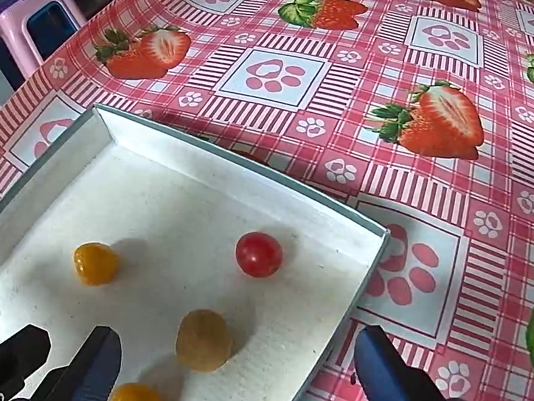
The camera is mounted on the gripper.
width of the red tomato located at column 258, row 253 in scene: 0.9 in
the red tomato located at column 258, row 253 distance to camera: 6.9 in
